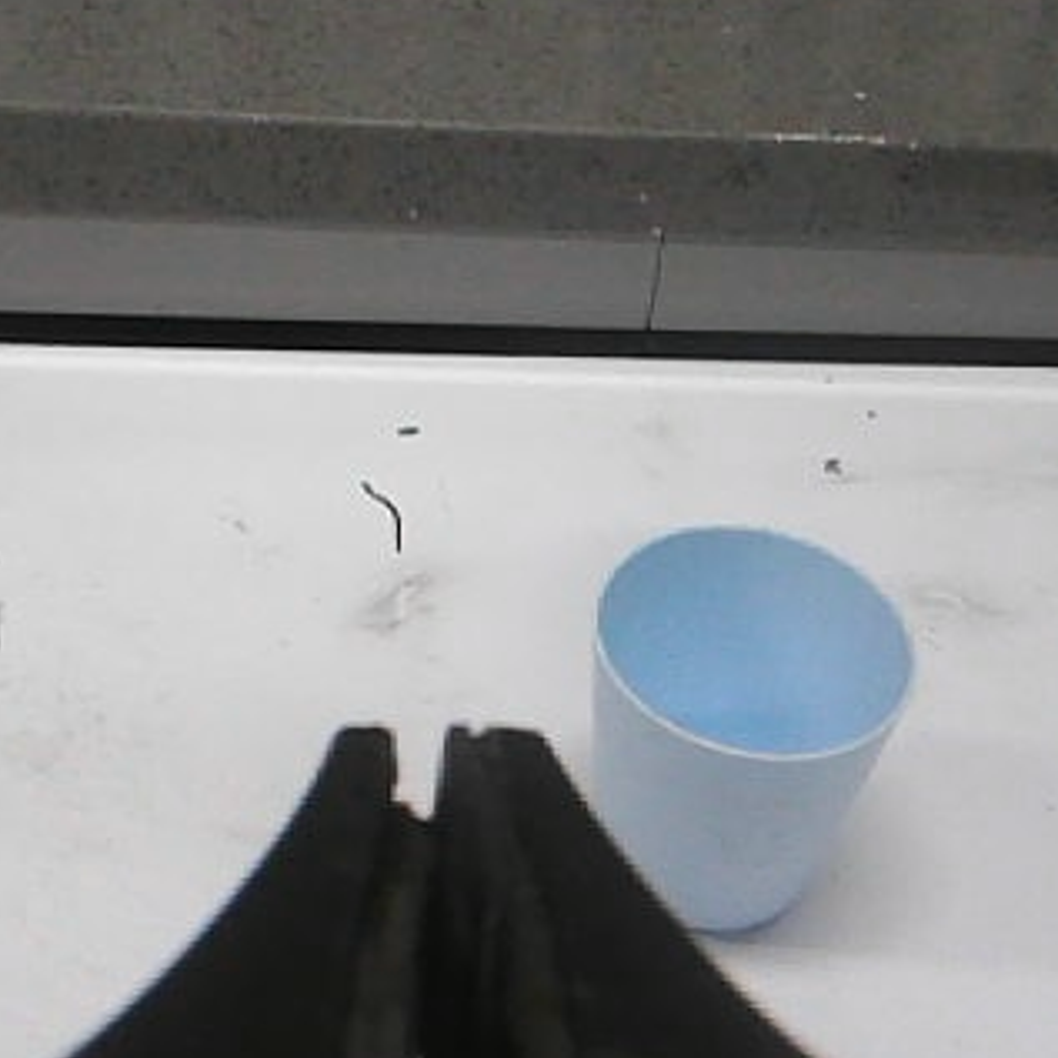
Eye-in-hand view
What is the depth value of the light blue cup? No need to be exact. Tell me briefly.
It's about 0.44 metres away.
